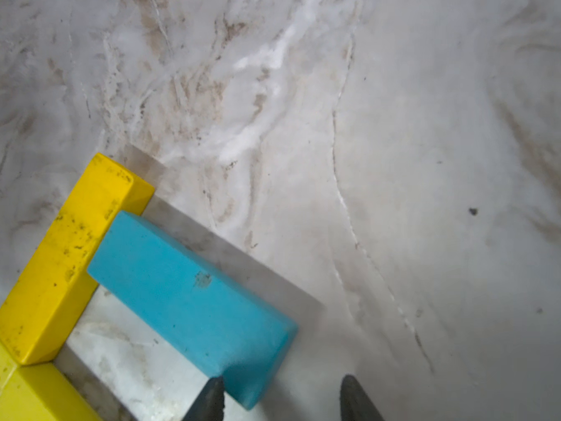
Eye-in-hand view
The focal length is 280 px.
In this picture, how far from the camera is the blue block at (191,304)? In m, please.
0.104 metres
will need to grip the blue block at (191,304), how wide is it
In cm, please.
3.1 centimetres
